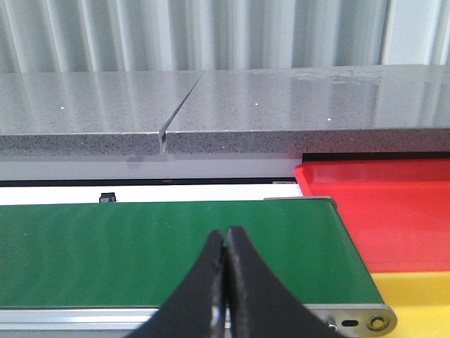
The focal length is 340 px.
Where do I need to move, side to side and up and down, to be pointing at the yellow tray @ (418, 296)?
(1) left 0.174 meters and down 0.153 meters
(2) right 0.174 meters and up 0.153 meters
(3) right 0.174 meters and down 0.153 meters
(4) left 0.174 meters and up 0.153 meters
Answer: (3) right 0.174 meters and down 0.153 meters
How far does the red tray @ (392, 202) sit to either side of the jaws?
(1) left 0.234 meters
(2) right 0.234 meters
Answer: (2) right 0.234 meters
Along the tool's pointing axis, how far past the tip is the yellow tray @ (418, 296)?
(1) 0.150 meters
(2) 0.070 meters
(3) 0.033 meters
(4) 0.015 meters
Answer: (1) 0.150 meters
